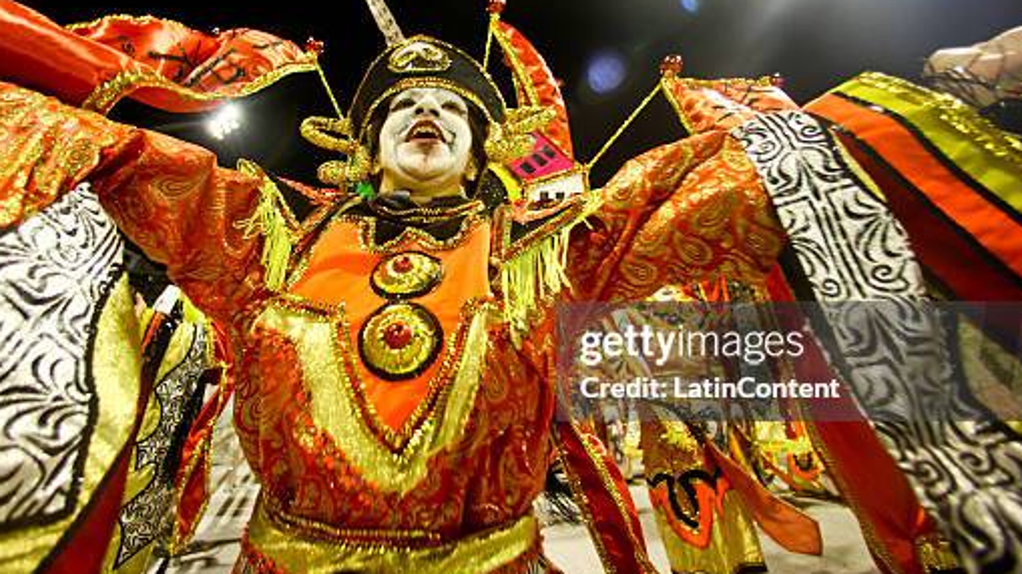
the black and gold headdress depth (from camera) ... 1117 mm
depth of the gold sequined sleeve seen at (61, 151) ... 673 mm
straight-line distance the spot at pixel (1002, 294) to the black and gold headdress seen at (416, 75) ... 843 mm
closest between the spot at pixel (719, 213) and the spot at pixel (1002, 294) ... the spot at pixel (1002, 294)
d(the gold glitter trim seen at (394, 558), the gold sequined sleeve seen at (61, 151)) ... 582 mm
